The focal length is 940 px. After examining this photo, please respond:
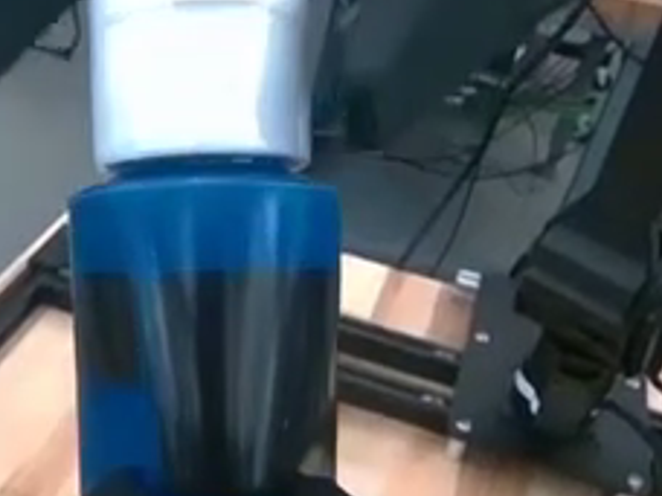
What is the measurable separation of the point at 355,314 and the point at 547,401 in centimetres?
17.1

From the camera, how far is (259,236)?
0.099 metres

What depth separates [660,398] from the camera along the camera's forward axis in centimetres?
72.5

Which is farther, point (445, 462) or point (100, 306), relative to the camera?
point (445, 462)

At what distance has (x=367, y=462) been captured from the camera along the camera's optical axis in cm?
61.2

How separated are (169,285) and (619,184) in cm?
48.7

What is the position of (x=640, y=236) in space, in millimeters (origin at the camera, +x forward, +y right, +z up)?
(556, 165, 5)

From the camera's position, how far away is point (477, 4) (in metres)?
0.117

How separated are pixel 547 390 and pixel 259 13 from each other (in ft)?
1.816

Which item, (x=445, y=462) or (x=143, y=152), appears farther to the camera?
(x=445, y=462)

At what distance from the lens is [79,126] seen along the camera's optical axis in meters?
2.897

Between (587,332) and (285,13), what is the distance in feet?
1.697

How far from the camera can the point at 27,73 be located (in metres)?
3.175

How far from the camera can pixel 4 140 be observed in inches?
107.69

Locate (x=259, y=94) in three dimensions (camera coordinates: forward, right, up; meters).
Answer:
(0.104, -0.008, 0.016)

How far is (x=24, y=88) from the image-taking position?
3.077 meters

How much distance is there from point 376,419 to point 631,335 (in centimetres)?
16.9

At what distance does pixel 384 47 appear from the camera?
0.104 m

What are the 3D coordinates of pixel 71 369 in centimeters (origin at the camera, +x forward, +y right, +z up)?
(61.7, -17.6, -8.2)
